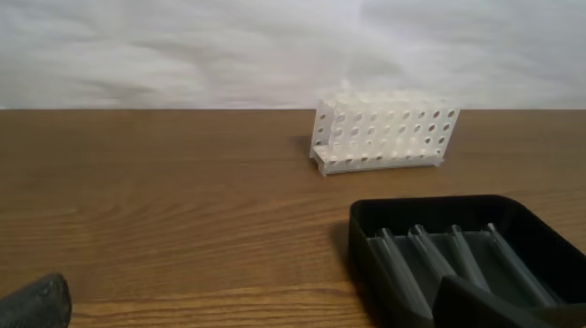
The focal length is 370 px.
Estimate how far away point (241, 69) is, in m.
0.613
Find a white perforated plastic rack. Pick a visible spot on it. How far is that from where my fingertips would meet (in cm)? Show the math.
Where the fingertips would meet: at (251, 297), depth ≈ 9.7 cm
White perforated plastic rack: at (384, 130), depth ≈ 47.4 cm
Forward = object depth − fingertip depth = 47.4 − 9.7 = 37.7 cm
Right of the fingertips ≈ 17.0 cm
Down from the fingertips ≈ -7.3 cm
Straight-line distance = √(forward² + right² + down²) = √(37.7² + 17.0² + (-7.3)²) = 42.0 cm
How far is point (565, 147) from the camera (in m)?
0.598
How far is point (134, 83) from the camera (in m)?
0.600
